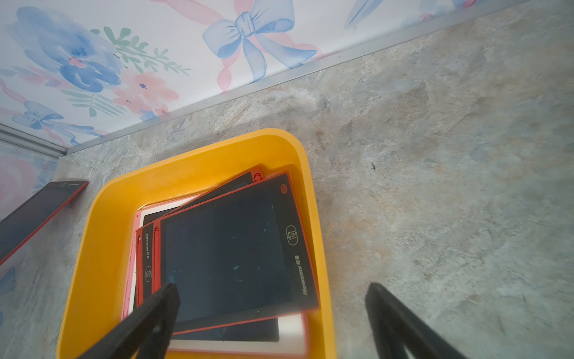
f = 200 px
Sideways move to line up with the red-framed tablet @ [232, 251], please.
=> 56 millimetres to the left
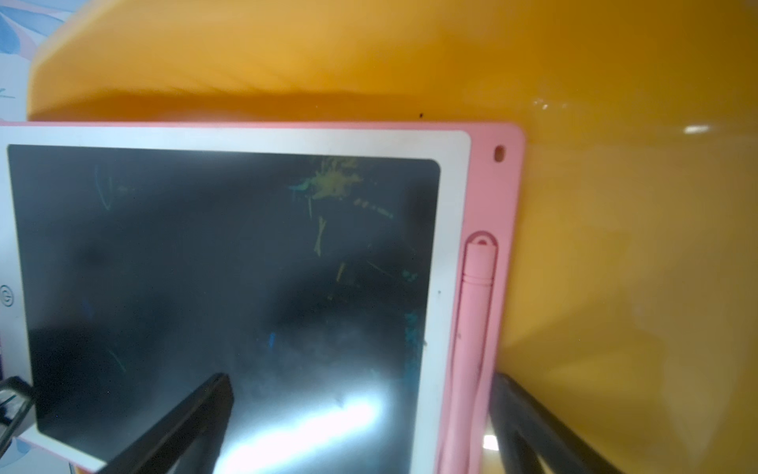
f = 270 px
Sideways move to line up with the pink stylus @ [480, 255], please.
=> 34 millimetres to the right
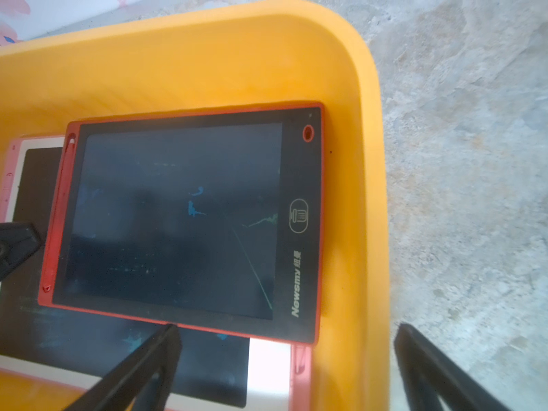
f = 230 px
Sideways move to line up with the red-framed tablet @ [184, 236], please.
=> 68 millimetres to the left
